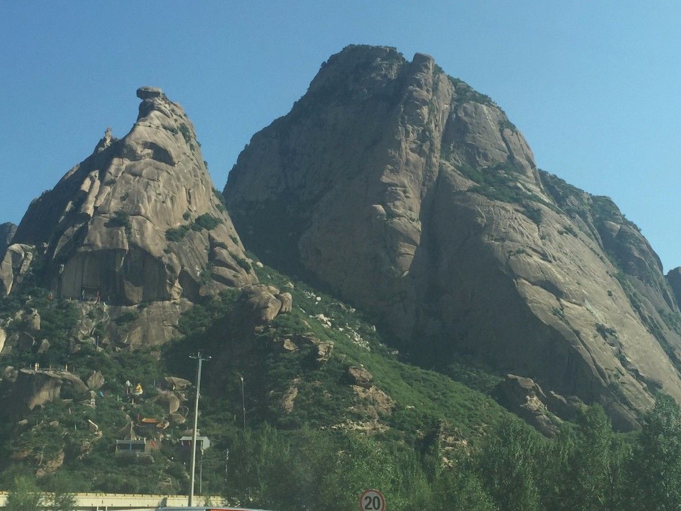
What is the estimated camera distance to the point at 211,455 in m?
79.4

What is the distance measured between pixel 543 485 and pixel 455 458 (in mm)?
13948

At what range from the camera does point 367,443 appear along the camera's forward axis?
118 ft

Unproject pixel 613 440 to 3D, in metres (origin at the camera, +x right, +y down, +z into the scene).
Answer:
(19.75, 13.43, 60.43)

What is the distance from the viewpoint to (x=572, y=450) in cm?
5521

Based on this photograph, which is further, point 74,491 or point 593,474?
point 74,491

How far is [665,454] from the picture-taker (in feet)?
156

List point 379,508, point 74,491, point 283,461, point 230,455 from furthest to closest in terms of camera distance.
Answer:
1. point 74,491
2. point 230,455
3. point 283,461
4. point 379,508

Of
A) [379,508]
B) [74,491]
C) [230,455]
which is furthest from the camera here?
[74,491]

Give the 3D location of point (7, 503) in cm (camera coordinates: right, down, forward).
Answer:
(-1994, 1499, 5194)

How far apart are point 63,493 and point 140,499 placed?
10.8 meters

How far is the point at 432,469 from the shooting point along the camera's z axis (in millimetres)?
57107

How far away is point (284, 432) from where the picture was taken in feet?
249

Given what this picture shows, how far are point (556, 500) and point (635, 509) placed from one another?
5.75m

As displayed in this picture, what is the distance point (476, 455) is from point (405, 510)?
2975cm

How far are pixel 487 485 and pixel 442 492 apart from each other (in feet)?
78.7

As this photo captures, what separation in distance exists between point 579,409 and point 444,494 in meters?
44.8

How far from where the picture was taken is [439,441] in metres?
78.6

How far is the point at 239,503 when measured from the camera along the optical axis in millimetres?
41089

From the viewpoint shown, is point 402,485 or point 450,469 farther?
point 450,469

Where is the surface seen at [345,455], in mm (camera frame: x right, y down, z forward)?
(220, 8083, 34131)

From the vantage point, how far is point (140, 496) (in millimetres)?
72629

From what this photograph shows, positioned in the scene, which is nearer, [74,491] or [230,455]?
[230,455]
